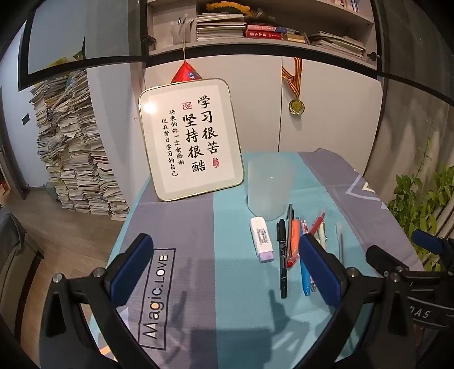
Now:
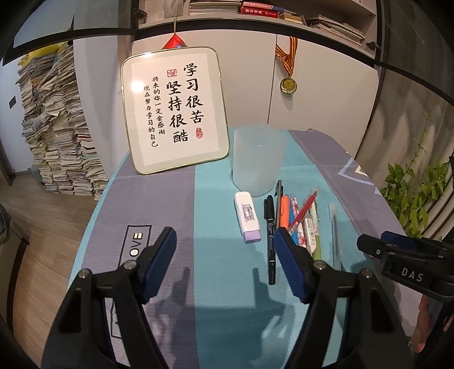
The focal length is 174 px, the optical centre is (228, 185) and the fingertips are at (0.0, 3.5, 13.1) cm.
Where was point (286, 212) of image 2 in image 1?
[296, 233]
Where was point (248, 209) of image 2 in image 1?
[262, 233]
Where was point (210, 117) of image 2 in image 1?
[224, 147]
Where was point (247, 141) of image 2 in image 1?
[259, 171]
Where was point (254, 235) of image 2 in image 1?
[267, 256]
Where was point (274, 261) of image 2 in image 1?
[286, 277]
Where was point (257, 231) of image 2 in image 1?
[271, 252]
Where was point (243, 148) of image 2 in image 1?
[257, 177]
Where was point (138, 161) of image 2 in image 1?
[159, 189]
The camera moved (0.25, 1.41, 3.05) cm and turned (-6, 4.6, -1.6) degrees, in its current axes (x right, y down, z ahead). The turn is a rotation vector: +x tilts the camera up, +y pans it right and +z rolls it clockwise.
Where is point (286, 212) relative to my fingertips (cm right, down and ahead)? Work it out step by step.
Same point in image 1: (296, 233)
Lens distortion: small
Without the rotation = (296, 233) rotated by (6, -4.6, 1.6) degrees = (278, 214)
Shift in x = 278 - 286 = -8 px, too small to triangulate
Depth by eye ≈ 23.8 cm
Right of the camera ≈ 8.3 cm
Down from the camera ≈ 3.8 cm
Offset = (right, down, depth) - fingertips = (8.3, 3.8, 23.8) - (0.0, 3.5, 13.1) = (8.3, 0.3, 10.7) cm
If I closed now, would that point be between the fingertips? no
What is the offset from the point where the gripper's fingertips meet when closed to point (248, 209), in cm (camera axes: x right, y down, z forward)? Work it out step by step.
Same point in image 1: (262, 233)
Lens distortion: small
Without the rotation = (262, 233) rotated by (6, -4.6, 1.6) degrees = (246, 214)
Shift in y = 214 - 209 = 5 px, too small to triangulate
Depth by eye ≈ 23.6 cm
Right of the camera ≈ 2.8 cm
Down from the camera ≈ 3.4 cm
Offset = (right, down, depth) - fingertips = (2.8, 3.4, 23.6) - (0.0, 3.5, 13.1) = (2.8, -0.1, 10.5) cm
If I closed now, would that point be between the fingertips? no
